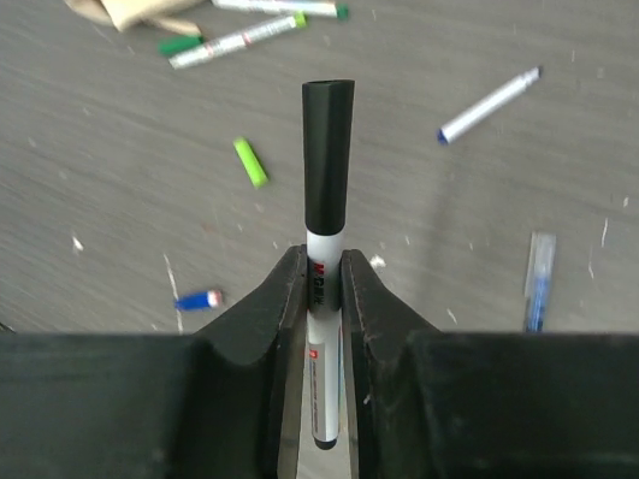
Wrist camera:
Vertical direction of the white pen seen at (515, 87) from the blue pen seen at (543, 243) in the frame: up
To place the black cap seen at (329, 100) at the white pen seen at (515, 87), the robot would have to move it horizontally to the right in the image.
The blue pen seen at (543, 243), as compared with the black cap seen at (329, 100), is found further to the right in the image.
the on-screen vertical direction for getting the blue pen seen at (543, 243) to the black cap seen at (329, 100) is up
